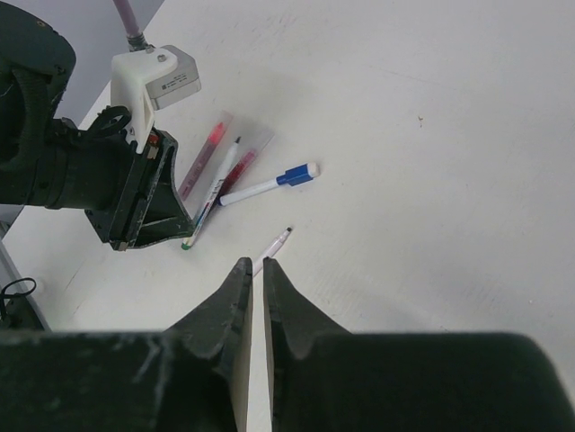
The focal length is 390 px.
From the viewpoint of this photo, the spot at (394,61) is 37.5cm away.
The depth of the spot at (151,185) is 29.3cm.
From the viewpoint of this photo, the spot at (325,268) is 33.3cm away.
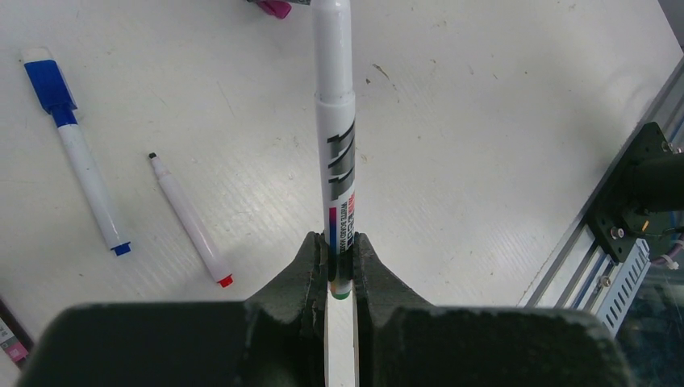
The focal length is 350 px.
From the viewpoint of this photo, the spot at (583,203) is 37.0cm away.
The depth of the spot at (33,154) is 17.6cm.
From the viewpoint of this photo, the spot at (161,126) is 20.3cm away.
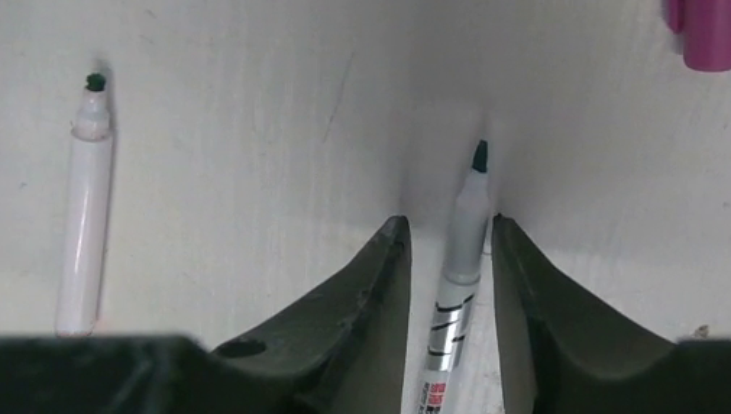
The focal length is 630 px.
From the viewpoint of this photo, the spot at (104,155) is 16.3cm away.
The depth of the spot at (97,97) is 15.4cm.
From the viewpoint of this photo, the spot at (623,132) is 13.0cm away.
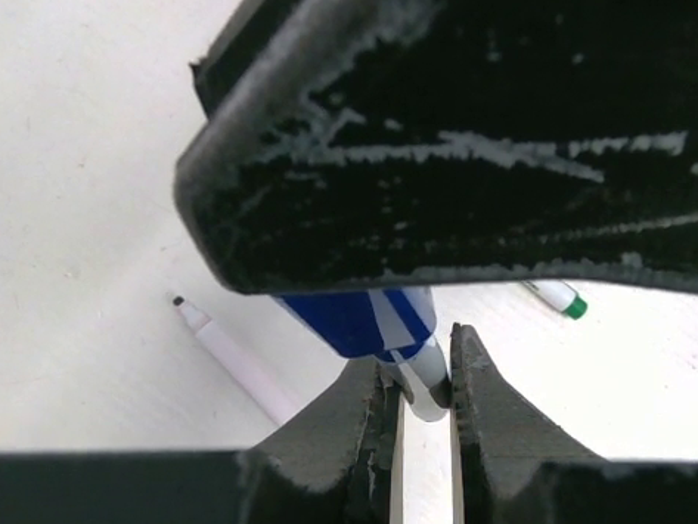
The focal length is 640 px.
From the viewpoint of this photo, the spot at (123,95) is 25.8cm away.
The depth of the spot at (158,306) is 25.8cm.
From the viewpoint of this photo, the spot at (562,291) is 25.4cm away.
